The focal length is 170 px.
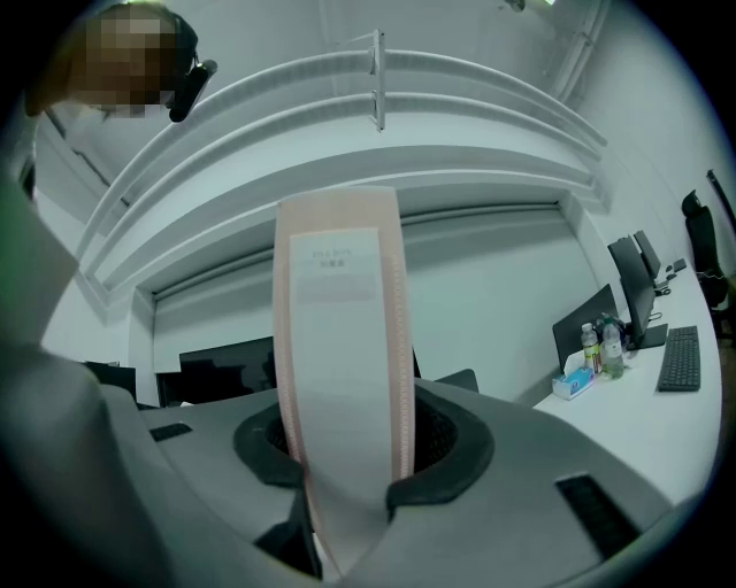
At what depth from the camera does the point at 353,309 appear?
0.226 feet

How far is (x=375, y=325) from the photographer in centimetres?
6.9

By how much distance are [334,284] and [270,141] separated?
960 mm

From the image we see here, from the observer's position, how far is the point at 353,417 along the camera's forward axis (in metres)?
0.064

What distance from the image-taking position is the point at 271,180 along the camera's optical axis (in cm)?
75.0

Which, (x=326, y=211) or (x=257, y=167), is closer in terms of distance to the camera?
(x=326, y=211)

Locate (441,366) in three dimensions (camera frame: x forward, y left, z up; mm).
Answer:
(697, -329, -335)

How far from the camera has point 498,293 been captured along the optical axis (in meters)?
0.790

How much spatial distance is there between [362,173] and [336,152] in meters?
0.187

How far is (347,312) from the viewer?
0.226ft

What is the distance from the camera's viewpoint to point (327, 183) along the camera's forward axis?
0.855 metres

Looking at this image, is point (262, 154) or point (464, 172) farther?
point (464, 172)

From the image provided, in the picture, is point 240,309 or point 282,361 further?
point 240,309

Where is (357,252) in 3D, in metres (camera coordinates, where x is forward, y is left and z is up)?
(0.071, 0.004, 0.016)

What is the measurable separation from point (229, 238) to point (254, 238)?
138 millimetres

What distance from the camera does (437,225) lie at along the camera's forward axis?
37.11 inches

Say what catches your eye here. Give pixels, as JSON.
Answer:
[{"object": "bottles", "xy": [591, 349]}]

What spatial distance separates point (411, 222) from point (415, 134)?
515mm
